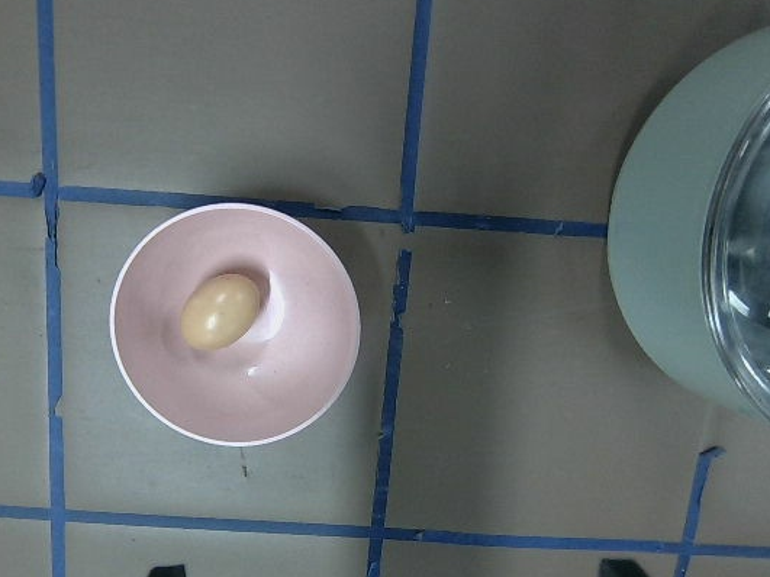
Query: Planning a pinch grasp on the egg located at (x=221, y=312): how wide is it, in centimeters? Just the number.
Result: 5.9
